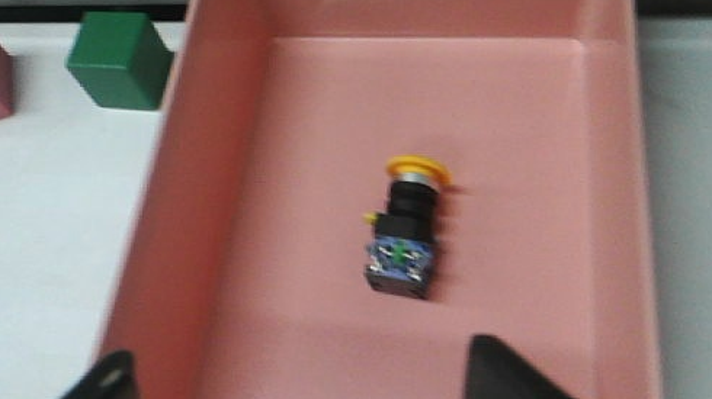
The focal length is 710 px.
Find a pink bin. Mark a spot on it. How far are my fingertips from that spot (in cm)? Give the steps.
Where the fingertips would meet: at (314, 398), depth ≈ 11.7 cm
Pink bin: at (464, 38), depth ≈ 49.0 cm
Forward = object depth - fingertip depth = 49.0 - 11.7 = 37.3 cm
Right of the fingertips ≈ 11.2 cm
Down from the fingertips ≈ -14.4 cm
Straight-line distance = √(forward² + right² + down²) = √(37.3² + 11.2² + (-14.4)²) = 41.5 cm
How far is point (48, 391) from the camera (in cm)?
43.9
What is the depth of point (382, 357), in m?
0.399
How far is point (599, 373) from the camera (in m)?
0.364
